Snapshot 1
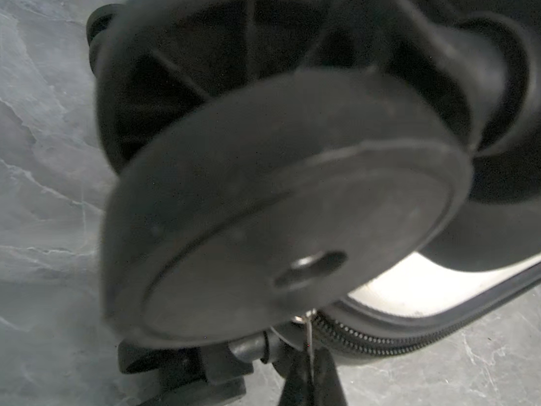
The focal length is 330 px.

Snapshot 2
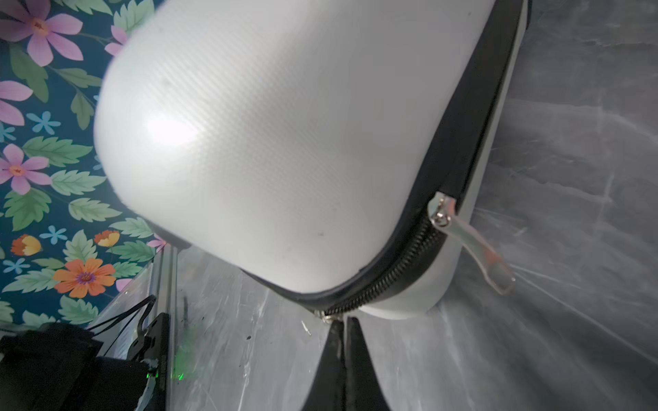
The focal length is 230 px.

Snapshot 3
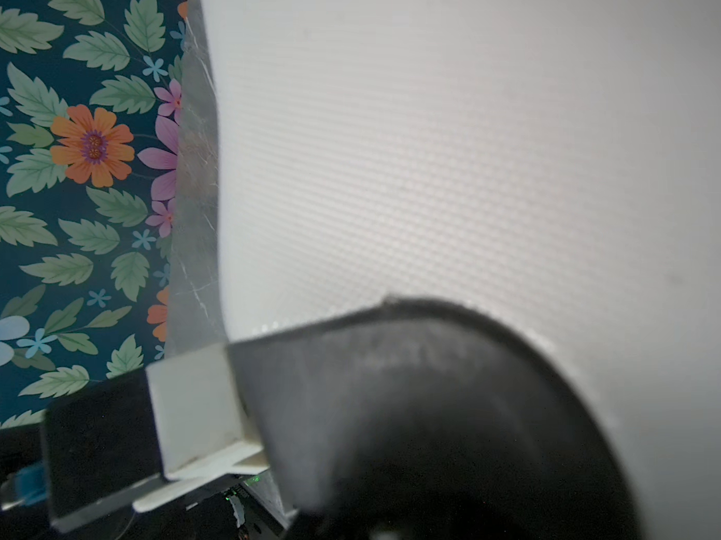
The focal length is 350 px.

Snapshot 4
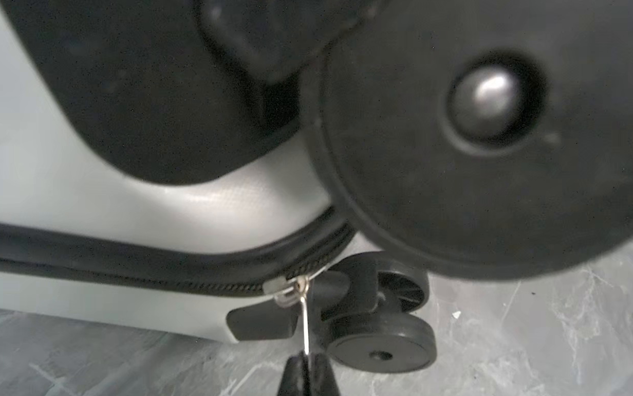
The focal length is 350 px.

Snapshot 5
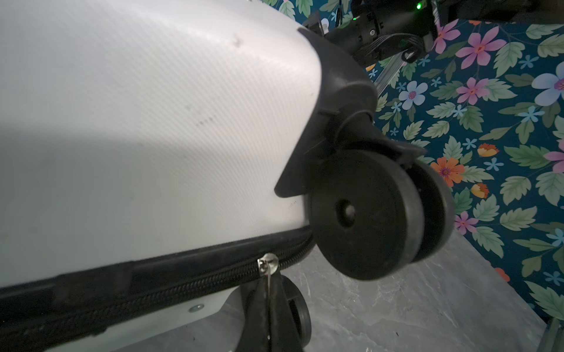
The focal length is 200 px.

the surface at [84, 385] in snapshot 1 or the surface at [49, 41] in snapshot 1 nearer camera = The surface at [84, 385] in snapshot 1
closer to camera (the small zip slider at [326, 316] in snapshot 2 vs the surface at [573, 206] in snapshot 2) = The small zip slider at [326, 316] in snapshot 2
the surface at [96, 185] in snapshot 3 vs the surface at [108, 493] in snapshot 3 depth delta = 48.8cm
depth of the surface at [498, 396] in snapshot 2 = 13.3cm
